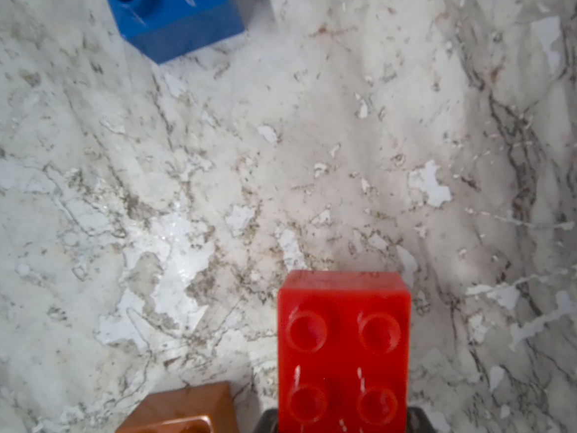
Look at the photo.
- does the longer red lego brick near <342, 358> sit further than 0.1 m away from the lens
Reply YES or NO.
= NO
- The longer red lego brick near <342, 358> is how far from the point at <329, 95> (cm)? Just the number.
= 7.9
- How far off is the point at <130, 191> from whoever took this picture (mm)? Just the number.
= 123
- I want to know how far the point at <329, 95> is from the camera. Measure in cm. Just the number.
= 11.4
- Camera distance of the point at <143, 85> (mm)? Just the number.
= 121
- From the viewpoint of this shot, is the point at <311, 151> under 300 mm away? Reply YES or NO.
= YES
